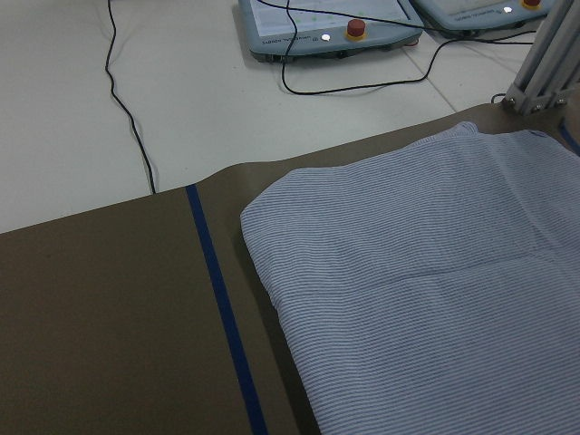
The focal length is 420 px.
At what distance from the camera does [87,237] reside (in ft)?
1.252

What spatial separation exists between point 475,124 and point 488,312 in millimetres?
212

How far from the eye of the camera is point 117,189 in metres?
0.549

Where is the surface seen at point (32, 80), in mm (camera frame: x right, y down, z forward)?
(-419, -227, 681)

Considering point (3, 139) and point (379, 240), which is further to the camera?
point (3, 139)

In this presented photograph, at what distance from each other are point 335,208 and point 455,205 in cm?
11.5

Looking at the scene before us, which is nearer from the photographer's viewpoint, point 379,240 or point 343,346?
point 343,346

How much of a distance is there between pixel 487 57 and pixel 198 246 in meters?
0.611

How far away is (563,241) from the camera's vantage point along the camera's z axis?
0.378 meters

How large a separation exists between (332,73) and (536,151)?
35.6cm

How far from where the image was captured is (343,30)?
0.699 metres

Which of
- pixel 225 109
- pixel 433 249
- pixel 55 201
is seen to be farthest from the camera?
pixel 225 109

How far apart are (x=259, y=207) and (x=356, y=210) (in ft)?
0.302

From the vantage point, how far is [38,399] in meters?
0.303

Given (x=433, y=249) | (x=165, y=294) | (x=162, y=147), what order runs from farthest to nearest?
1. (x=162, y=147)
2. (x=433, y=249)
3. (x=165, y=294)

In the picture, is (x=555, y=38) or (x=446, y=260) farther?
(x=555, y=38)

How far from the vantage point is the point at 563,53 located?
0.413 m

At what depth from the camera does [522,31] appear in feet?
2.471

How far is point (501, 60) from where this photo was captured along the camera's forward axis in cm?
70.9

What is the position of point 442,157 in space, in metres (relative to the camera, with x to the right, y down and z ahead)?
(0.155, -0.064, 0.429)

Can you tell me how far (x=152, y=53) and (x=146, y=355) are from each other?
56.9 cm

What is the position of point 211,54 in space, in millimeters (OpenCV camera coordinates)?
(-134, -281, 717)

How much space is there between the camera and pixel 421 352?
32.1 centimetres
